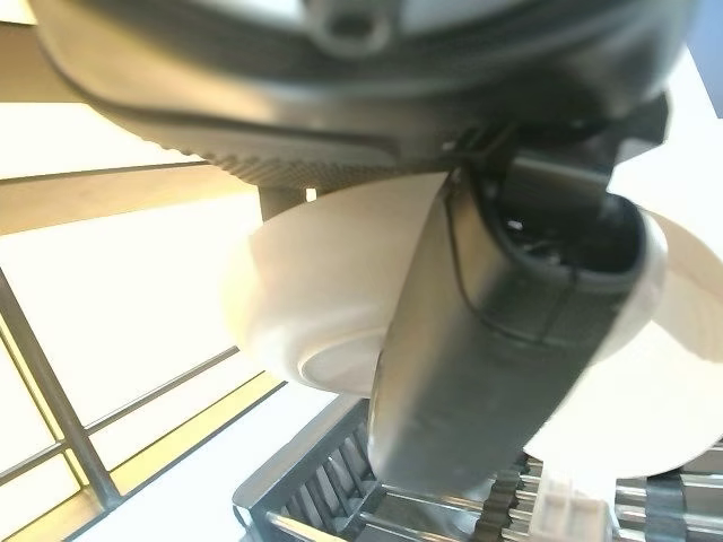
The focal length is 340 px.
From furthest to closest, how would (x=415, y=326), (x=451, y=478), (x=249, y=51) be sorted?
(x=451, y=478)
(x=415, y=326)
(x=249, y=51)

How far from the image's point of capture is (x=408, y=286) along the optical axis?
0.070 metres

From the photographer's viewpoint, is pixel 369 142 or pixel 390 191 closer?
pixel 369 142

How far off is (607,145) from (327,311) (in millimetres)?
61

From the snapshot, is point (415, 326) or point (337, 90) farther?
point (415, 326)

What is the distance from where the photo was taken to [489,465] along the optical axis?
0.093 metres

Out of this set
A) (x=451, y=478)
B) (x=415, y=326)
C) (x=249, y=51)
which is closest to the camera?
(x=249, y=51)

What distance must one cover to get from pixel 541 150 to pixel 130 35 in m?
0.055

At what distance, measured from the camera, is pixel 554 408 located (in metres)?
0.081

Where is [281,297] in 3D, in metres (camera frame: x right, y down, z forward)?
(-0.022, 0.003, 0.080)

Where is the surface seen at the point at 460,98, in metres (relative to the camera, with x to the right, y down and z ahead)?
(0.011, -0.025, 0.045)

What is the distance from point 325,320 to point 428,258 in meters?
0.033

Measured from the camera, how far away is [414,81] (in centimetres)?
4.3

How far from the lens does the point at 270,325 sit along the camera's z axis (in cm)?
8.1

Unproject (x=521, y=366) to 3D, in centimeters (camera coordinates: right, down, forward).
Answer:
(2.6, 1.5, 6.3)

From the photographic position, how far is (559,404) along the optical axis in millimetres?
82

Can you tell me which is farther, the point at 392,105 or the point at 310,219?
the point at 310,219

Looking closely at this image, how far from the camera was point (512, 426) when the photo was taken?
0.255ft

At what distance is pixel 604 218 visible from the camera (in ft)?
0.172

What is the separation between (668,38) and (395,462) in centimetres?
9.5

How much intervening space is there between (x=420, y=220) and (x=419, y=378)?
0.107 ft

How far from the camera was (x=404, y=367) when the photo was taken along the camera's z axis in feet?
0.243
